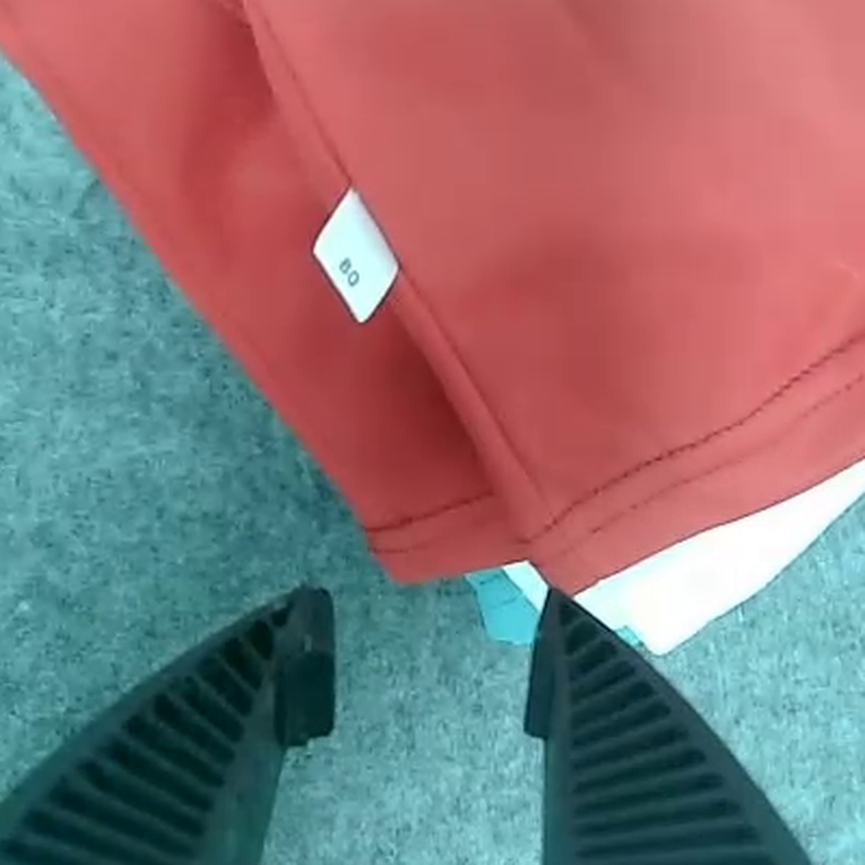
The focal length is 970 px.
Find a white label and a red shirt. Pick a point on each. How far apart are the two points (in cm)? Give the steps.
White label: pixel (353, 254), depth: about 15.0 cm
Red shirt: pixel (723, 206), depth: about 15.9 cm
Gap in the image plane: about 6.0 cm
Depth gap = 15.9 - 15.0 = 0.9 cm
Straight-line distance = sqrt(gap in the image plane^2 + depth gap^2) = sqrt(6.0^2 + 0.9^2) = 6.1 cm
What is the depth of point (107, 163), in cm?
14.9
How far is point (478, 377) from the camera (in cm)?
16.4
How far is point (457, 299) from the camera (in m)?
0.159
